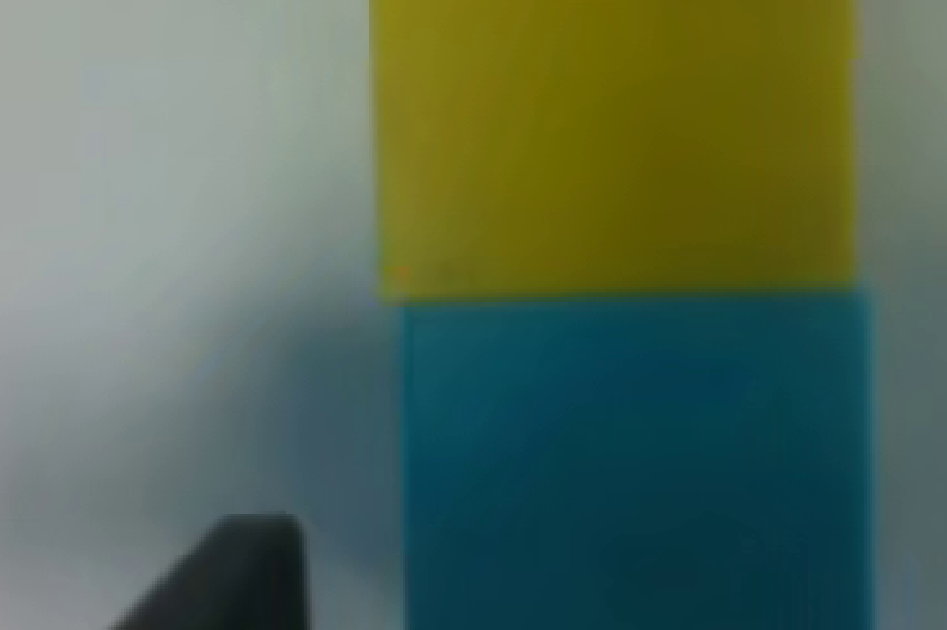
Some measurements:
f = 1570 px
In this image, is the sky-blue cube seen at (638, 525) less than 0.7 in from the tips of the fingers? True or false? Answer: true
